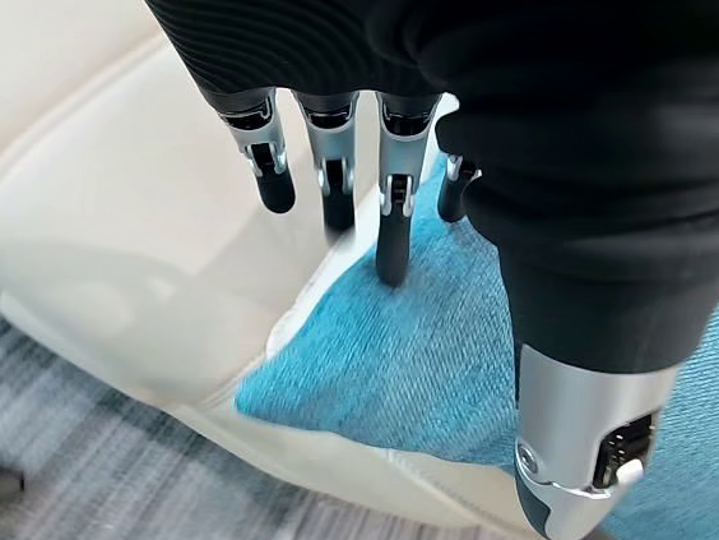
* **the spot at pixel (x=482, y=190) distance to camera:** 62mm.
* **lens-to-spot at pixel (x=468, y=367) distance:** 150mm.
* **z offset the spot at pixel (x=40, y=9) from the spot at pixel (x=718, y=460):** 95mm.
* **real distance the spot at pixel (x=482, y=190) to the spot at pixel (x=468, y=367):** 103mm.
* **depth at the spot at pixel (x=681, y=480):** 151mm.
